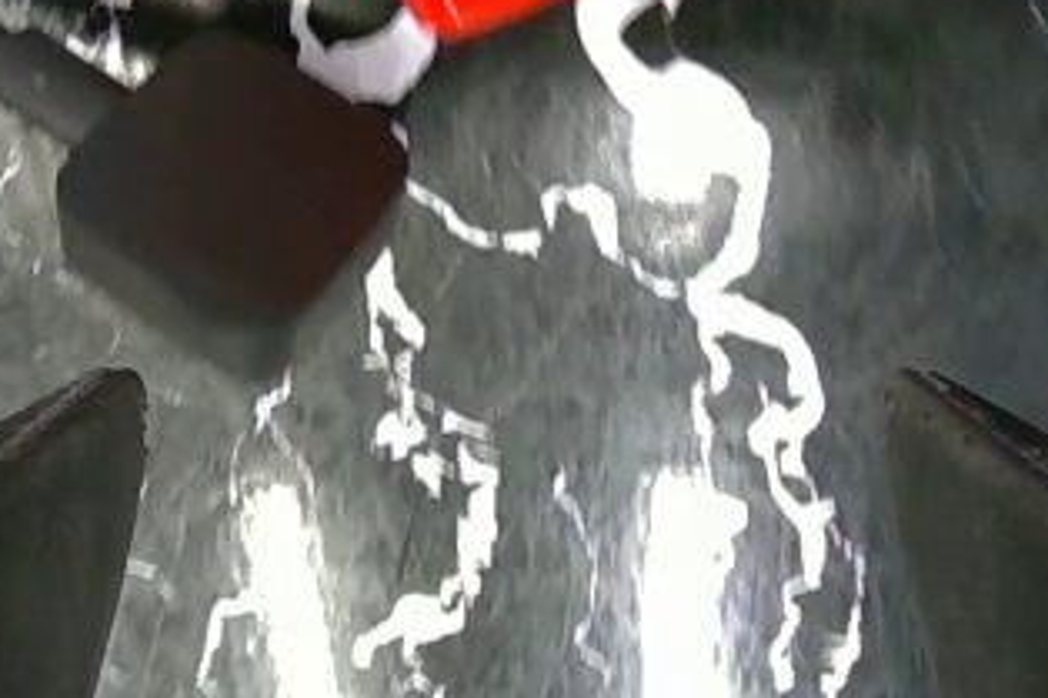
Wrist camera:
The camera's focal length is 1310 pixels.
<question>Can you tell whether the plug at (231, 195) is broader than 1.8 cm?
A. No
B. Yes</question>
<answer>B</answer>
